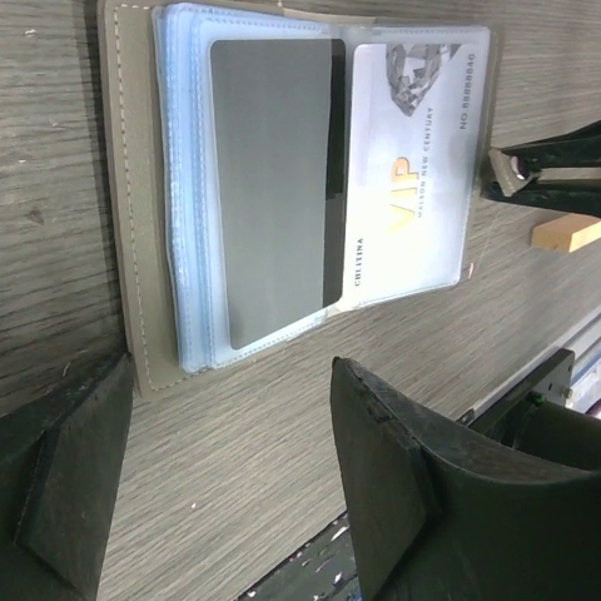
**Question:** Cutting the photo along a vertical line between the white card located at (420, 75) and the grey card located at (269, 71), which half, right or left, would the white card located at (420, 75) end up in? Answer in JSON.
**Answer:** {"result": "right"}

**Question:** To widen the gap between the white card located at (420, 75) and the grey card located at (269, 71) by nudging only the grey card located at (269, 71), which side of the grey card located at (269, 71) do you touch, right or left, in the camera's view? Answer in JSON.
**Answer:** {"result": "right"}

